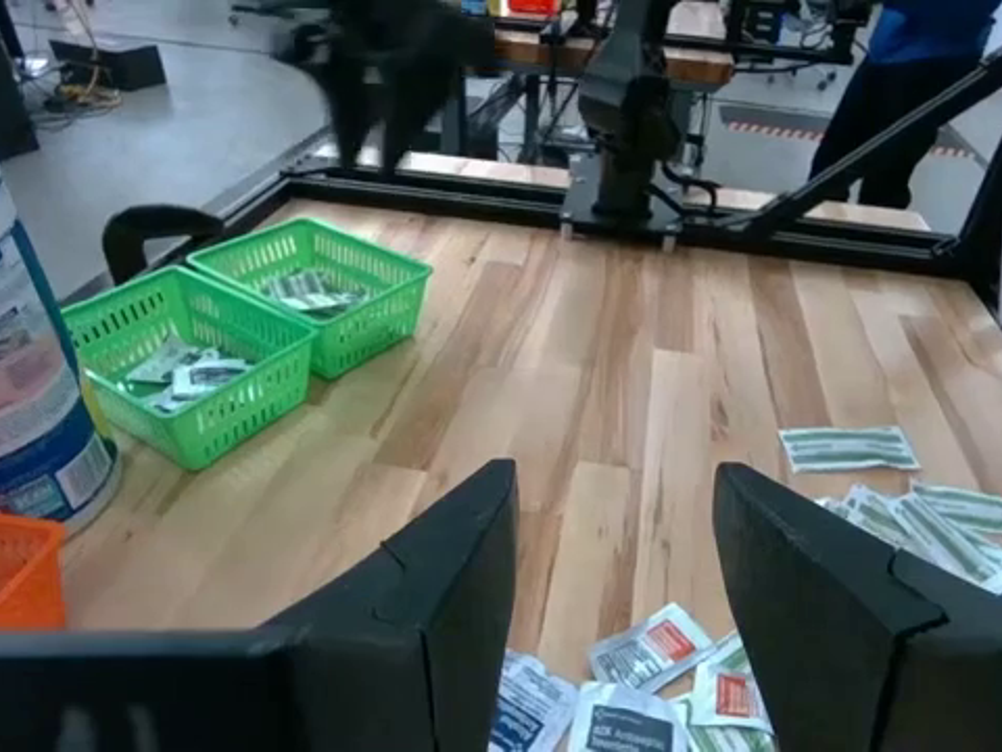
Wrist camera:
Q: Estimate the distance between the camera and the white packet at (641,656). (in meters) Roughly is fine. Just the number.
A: 0.33
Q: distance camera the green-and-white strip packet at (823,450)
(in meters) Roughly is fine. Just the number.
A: 0.47
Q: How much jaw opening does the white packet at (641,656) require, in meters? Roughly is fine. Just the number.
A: 0.03
